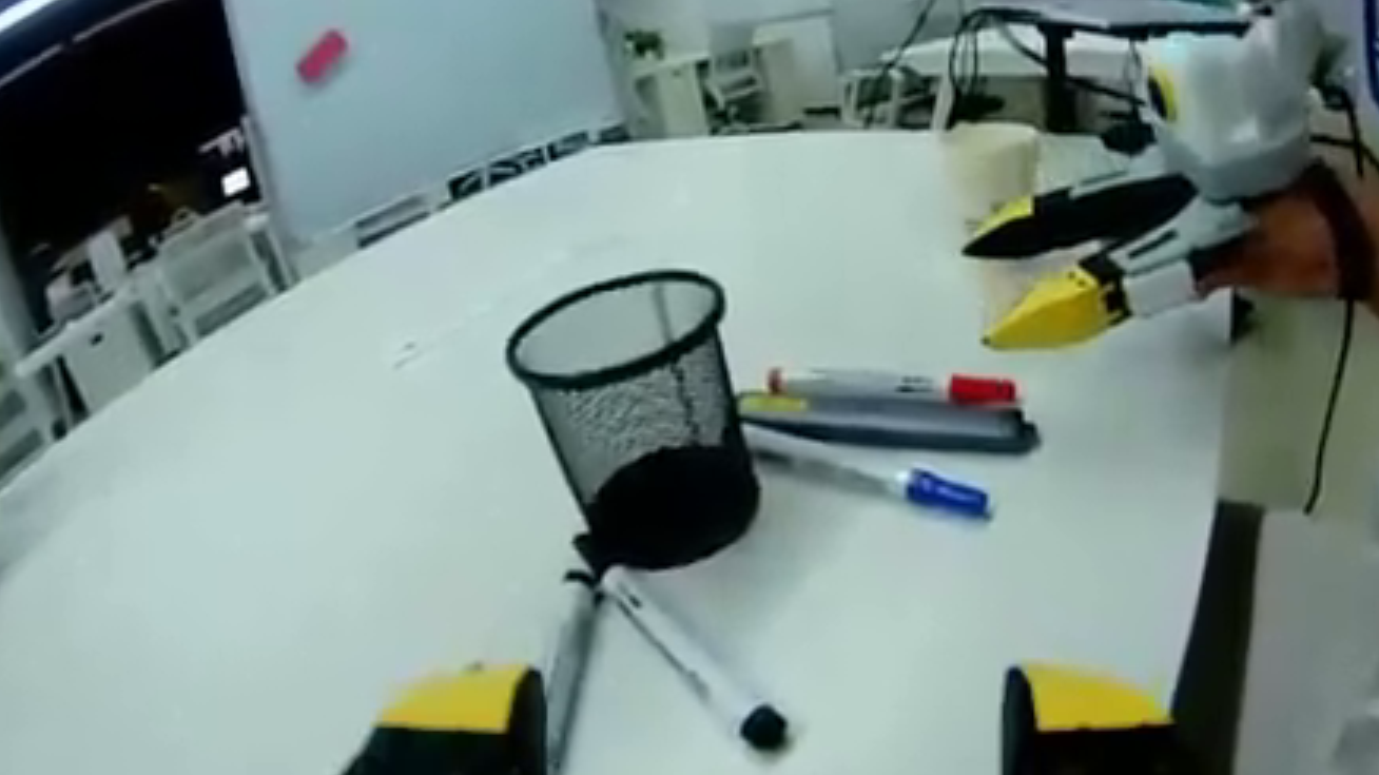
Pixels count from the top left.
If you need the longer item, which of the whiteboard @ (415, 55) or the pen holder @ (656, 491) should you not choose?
The pen holder

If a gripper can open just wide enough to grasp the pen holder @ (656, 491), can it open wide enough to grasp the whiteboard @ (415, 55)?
No

